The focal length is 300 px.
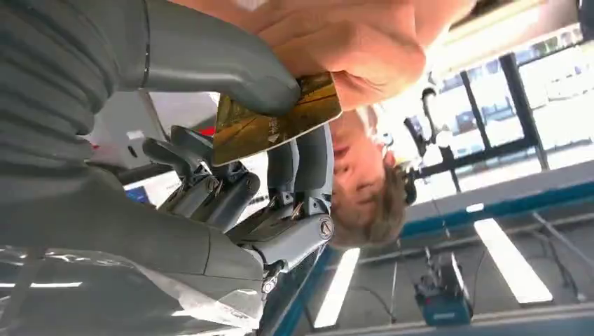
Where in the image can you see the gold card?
(277, 122)

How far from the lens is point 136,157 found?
0.90 metres
